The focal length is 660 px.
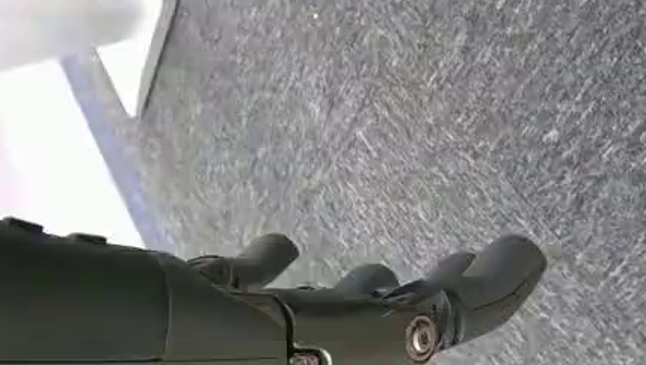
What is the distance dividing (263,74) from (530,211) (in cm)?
55.9

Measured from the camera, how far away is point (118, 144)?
1631 millimetres

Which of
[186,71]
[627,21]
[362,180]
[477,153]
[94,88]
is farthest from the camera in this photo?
[94,88]

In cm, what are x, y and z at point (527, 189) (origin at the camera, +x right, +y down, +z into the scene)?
(23.0, 0.8, 72.3)

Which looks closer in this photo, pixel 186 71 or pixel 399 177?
pixel 399 177

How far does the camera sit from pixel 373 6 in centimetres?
89.0

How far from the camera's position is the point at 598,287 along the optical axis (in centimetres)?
66.3

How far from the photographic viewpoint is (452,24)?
78.6 centimetres

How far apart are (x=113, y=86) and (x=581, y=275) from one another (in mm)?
1258

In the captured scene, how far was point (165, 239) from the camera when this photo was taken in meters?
1.499

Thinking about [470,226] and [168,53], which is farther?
[168,53]

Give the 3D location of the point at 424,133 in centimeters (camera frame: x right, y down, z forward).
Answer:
(13.2, -6.3, 83.9)

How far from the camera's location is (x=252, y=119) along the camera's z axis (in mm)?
1159

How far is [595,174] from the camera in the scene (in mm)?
654

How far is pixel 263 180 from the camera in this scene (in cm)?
115.5

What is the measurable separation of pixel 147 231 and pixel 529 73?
110.3 cm

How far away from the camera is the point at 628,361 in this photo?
2.109 ft

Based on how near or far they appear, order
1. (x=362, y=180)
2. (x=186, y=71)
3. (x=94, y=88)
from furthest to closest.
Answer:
(x=94, y=88), (x=186, y=71), (x=362, y=180)

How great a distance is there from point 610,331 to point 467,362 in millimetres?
213

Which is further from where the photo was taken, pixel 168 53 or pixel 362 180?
pixel 168 53

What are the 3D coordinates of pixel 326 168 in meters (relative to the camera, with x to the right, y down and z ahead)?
(0.007, -0.022, 1.012)

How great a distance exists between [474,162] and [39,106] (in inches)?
61.46

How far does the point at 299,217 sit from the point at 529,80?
1.597 feet
